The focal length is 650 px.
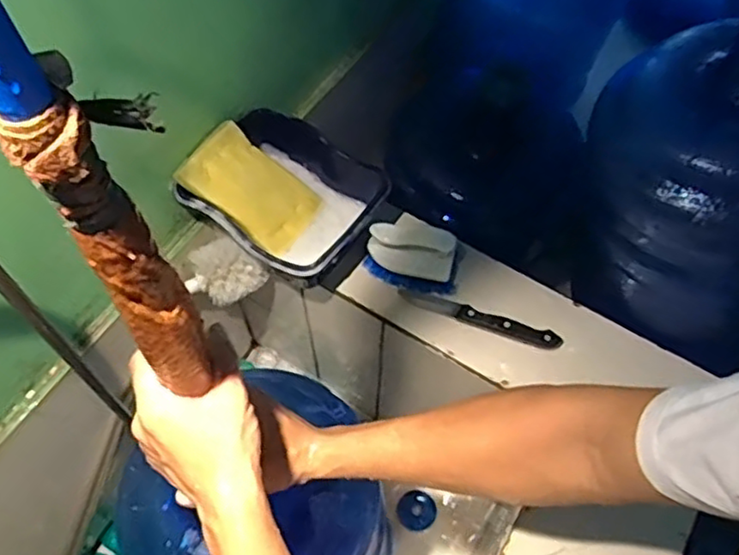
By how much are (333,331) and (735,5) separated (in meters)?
0.89

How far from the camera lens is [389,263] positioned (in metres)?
0.74

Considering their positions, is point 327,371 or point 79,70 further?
point 327,371

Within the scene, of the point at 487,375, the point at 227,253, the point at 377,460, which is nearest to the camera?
the point at 377,460

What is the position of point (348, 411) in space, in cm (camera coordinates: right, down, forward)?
(-2.2, 13.5, 66.3)

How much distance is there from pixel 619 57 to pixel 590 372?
68.8 cm

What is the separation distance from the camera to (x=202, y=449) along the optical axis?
42.8cm

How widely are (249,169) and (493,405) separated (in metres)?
0.40

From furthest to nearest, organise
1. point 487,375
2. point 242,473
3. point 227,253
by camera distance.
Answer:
1. point 227,253
2. point 487,375
3. point 242,473

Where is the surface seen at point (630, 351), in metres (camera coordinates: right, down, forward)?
(0.281, 0.080, 0.705)

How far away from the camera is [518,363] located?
0.71 metres

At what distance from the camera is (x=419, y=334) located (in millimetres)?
725

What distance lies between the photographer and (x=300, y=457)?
1.743 ft

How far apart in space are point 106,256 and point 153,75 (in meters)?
0.39

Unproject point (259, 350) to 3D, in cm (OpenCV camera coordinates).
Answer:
(-18.3, 12.2, 108.6)

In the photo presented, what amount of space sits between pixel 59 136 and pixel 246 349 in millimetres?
893

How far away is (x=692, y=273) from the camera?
62.0 centimetres

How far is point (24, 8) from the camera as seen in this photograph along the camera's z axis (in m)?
0.48

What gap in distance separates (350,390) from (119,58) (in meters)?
0.65

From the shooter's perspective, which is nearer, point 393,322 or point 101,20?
point 101,20

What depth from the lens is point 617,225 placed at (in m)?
0.64

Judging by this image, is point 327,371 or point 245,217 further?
point 327,371

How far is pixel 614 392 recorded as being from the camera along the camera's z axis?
446mm
